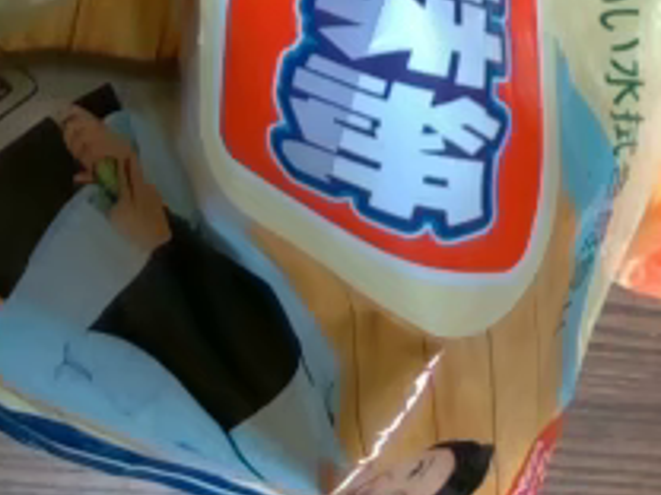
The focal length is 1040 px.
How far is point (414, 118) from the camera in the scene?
0.346ft

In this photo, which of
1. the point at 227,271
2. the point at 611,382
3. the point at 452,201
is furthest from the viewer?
the point at 611,382

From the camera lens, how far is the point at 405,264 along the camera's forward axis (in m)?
0.114

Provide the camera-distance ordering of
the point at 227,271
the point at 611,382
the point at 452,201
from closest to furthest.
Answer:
the point at 452,201 < the point at 227,271 < the point at 611,382

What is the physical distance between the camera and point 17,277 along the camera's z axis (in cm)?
12.2

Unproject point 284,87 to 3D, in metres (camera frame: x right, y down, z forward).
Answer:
(-0.005, -0.017, 0.108)

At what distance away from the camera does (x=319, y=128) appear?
108 millimetres

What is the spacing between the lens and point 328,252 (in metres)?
0.117

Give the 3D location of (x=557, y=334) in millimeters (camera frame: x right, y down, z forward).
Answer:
(30, 12, 136)

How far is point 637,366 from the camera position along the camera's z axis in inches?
8.03

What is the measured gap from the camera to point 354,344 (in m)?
0.123

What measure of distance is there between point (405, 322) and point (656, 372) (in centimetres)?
10.5

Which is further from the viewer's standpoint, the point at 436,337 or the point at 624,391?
the point at 624,391

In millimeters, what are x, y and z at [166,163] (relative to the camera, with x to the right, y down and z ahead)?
(-21, -11, 133)

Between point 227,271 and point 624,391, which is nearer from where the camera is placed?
point 227,271

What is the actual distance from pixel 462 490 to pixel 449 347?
1.16 inches

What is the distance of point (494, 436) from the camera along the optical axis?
0.444 feet

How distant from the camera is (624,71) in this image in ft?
0.431

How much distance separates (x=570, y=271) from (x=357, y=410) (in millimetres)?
33

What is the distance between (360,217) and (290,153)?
0.010 metres

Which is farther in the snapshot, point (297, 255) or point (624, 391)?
point (624, 391)

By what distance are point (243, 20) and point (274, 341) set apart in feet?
0.138
